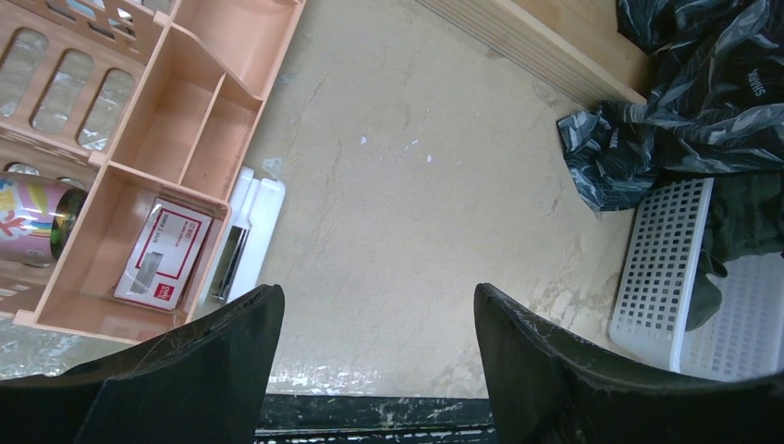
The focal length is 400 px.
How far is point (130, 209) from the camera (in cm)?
26.8
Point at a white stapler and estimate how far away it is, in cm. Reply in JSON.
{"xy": [245, 240], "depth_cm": 28.4}
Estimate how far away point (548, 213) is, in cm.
47.7
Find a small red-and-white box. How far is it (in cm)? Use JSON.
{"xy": [162, 264], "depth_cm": 26.7}
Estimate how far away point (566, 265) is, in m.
0.493
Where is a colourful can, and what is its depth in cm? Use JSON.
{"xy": [37, 223], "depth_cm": 21.0}
